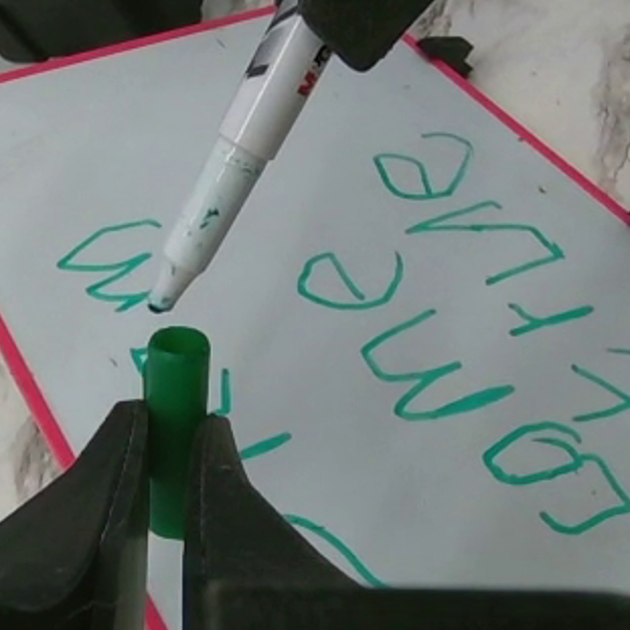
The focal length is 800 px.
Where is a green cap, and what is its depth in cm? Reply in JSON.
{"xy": [179, 353], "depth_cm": 13.7}
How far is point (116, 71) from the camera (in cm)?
40.2
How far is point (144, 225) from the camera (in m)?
0.34
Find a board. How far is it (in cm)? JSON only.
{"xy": [481, 383], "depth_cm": 29.9}
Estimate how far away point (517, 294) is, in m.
0.33
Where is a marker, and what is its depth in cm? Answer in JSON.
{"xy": [286, 65], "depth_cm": 11.2}
